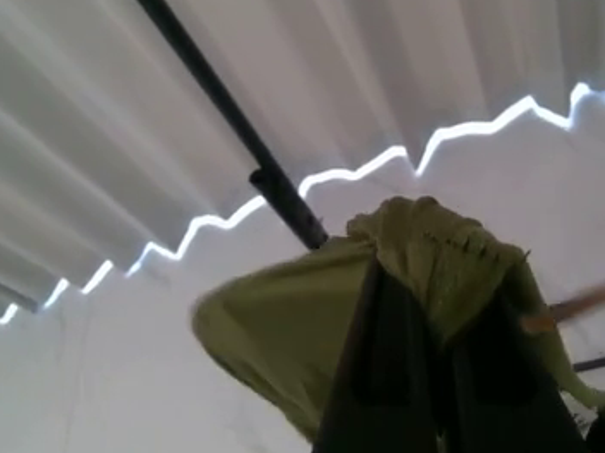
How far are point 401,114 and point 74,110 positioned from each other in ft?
2.614

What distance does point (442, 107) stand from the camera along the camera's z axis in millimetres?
1478

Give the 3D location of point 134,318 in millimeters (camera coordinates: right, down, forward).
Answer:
(-480, 272, 1690)

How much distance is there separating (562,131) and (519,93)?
154mm

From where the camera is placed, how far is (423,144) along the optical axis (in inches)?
59.98

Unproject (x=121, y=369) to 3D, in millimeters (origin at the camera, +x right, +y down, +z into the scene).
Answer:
(-496, 403, 1607)

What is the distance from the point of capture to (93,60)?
1289mm

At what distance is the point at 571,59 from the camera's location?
1.307 m

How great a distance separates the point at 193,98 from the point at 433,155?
657 mm

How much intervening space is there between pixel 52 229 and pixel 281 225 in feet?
2.142

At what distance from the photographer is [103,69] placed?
4.302 feet

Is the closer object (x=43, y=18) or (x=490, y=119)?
(x=43, y=18)

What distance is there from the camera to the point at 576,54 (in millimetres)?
1310

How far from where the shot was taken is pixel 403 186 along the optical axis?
1517 millimetres

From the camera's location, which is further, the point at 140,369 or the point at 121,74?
the point at 140,369

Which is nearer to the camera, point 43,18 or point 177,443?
point 43,18

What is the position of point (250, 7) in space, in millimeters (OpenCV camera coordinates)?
(-104, -467, 1217)

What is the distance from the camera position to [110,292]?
5.857 ft

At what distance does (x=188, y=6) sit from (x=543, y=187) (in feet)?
3.041

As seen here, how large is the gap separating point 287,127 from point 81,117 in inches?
19.68

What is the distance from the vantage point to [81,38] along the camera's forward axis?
124.7 cm
